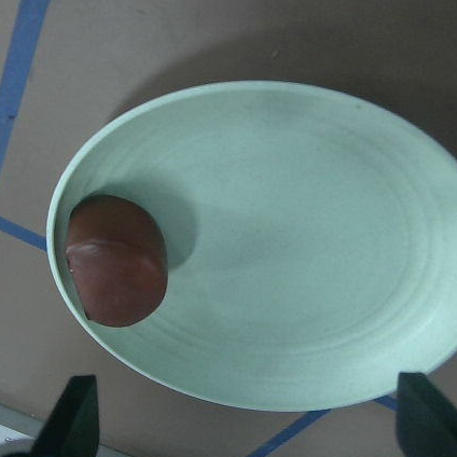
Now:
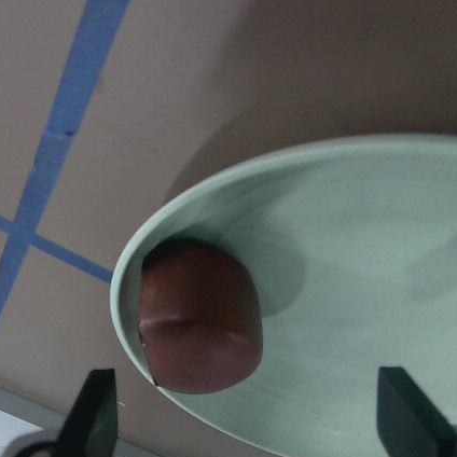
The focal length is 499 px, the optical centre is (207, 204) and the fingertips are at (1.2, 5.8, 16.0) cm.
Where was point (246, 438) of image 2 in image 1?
[175, 385]
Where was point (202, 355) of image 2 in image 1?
[119, 280]
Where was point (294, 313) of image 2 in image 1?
[198, 258]
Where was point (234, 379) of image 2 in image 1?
[150, 306]
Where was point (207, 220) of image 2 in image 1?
[117, 177]
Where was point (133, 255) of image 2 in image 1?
[60, 201]
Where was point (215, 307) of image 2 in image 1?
[126, 235]
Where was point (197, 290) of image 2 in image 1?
[110, 224]
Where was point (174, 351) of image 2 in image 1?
[96, 275]
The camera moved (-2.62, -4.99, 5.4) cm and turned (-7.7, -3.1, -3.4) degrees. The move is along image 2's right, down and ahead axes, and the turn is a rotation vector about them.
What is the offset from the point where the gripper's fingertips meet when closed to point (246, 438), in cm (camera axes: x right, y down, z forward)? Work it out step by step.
Same point in image 1: (175, 385)
Lens distortion: small
With the camera's turn undone = (175, 385) rotated by (7.7, 3.1, 3.4) degrees = (194, 311)
Shift in y = 311 − 438 = -127 px
Pixels from centre = 311 − 204 = 107 px
Depth = (focal length × move down − pixels from centre × move ahead) / shift = (499 × (-4.99) − 107 × 5.4) / (-127) = (-2490.01 − 577.8) / (-127) = -3067.81 / (-127) = 24.2 cm
Right of the camera = (x − centre x) × depth / focal length = (246 − 207) × 24.2 / 499 = 1.9 cm
Down from the camera = (y − centre y) × depth / focal length = (438 − 204) × 24.2 / 499 = 11.3 cm
From the fingertips = (right, down, depth) − fingertips = (1.9, 11.3, 24.2) − (1.2, 5.8, 16.0) = (0.7, 5.5, 8.2) cm
Between the fingers? no
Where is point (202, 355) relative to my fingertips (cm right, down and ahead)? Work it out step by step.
Same point in image 1: (119, 280)
Lens distortion: small
With the camera's turn undone = (119, 280) rotated by (7.7, 3.1, 3.4) degrees = (145, 208)
Shift in y = 208 − 355 = -147 px
Pixels from centre = 208 − 204 = 4 px
Depth = (focal length × move down − pixels from centre × move ahead) / shift = (499 × (-4.99) − 4 × 5.4) / (-147) = (-2490.01 − 21.6) / (-147) = -2511.61 / (-147) = 17.1 cm
Right of the camera = (x − centre x) × depth / focal length = (202 − 207) × 17.1 / 499 = -0.2 cm
Down from the camera = (y − centre y) × depth / focal length = (355 − 204) × 17.1 / 499 = 5.2 cm
From the fingertips = (right, down, depth) − fingertips = (-0.2, 5.2, 17.1) − (1.2, 5.8, 16.0) = (-1.4, -0.6, 1.1) cm
Between the fingers? maybe
